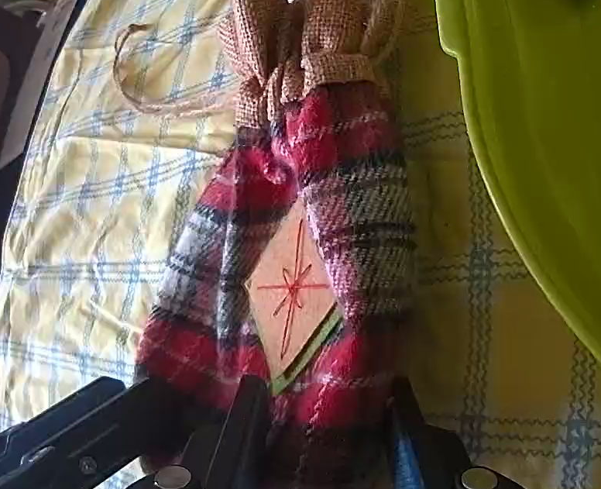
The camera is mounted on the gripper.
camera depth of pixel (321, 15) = 13.2 cm
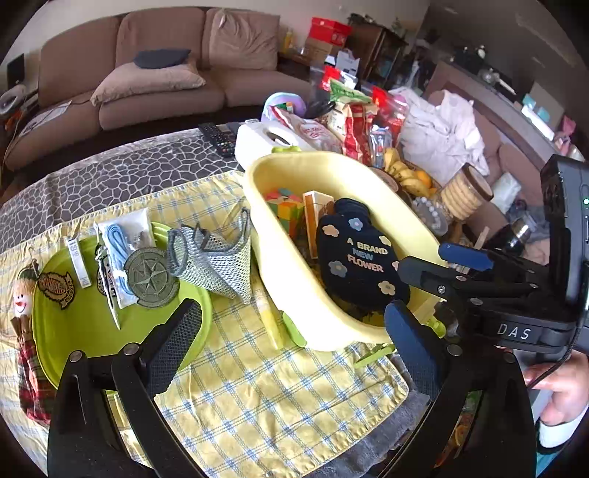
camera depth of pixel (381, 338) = 16.2 cm
